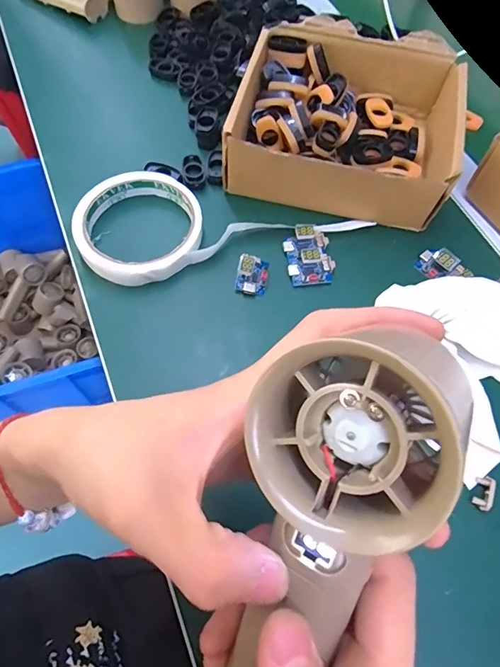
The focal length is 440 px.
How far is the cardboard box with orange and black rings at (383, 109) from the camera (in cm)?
34.7
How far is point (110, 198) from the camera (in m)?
0.315
